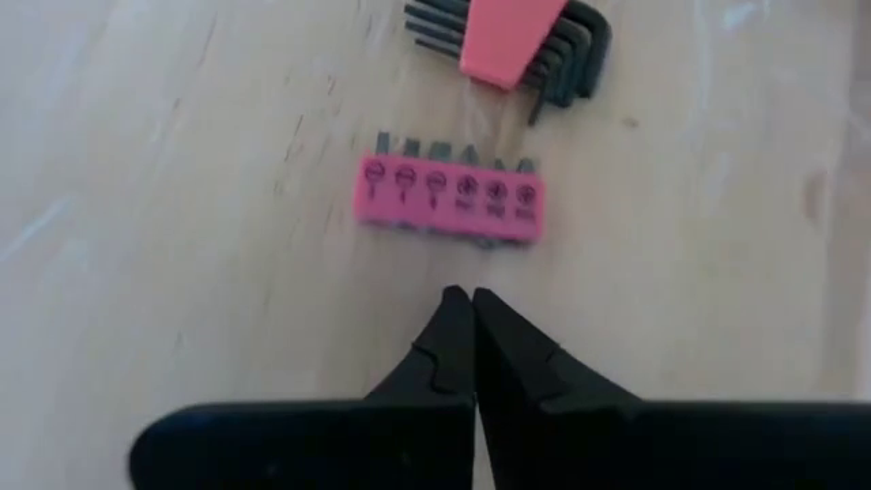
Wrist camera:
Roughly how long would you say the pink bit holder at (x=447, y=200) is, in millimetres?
49 millimetres
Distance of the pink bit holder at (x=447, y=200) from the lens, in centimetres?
11.3 centimetres
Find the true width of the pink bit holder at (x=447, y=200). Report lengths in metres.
0.018 metres
